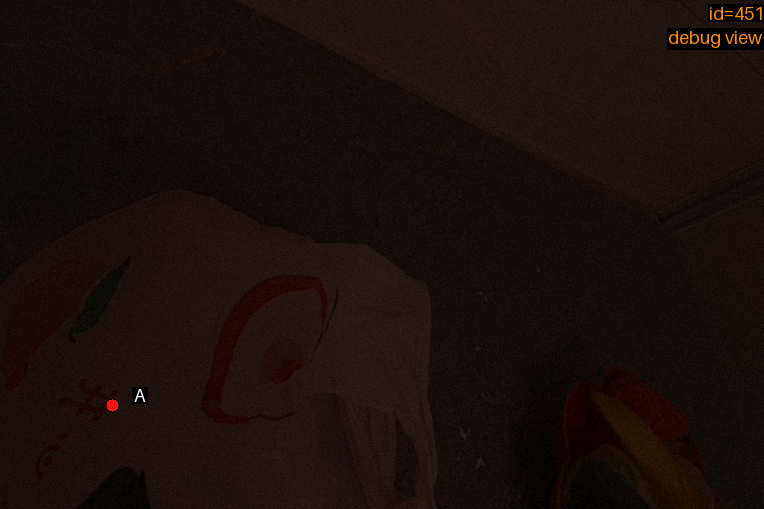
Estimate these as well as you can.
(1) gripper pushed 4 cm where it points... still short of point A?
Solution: Yes
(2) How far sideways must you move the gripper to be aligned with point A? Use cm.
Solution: 8 to the left
